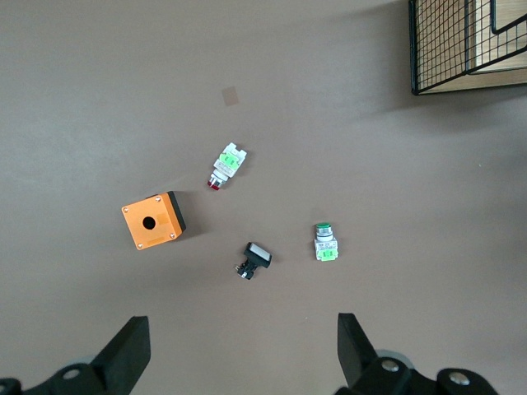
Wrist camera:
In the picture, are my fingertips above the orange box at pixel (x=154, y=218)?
No.
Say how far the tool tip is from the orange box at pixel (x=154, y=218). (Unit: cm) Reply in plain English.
Approximately 39.8cm.
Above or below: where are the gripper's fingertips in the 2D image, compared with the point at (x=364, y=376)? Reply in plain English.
The gripper's fingertips appear above the point at (x=364, y=376) in the 2D image.
